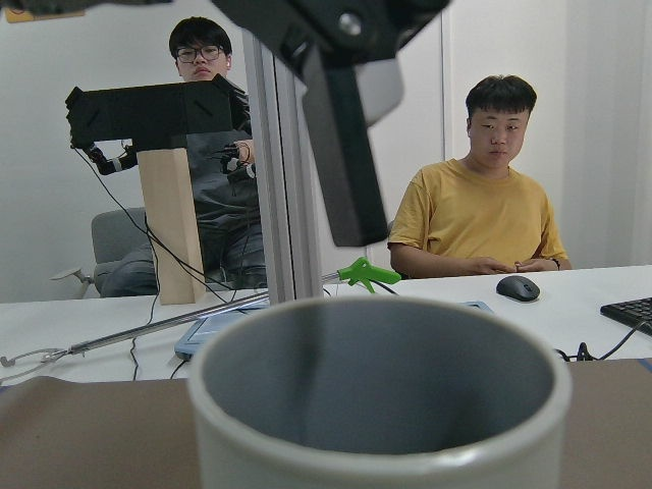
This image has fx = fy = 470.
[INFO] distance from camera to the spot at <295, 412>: 5.6 in
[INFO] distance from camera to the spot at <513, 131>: 57.1 in
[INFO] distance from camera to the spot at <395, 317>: 5.6 in
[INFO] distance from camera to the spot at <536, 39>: 89.1 in
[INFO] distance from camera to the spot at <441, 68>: 90.6 in
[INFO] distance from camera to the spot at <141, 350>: 37.2 in
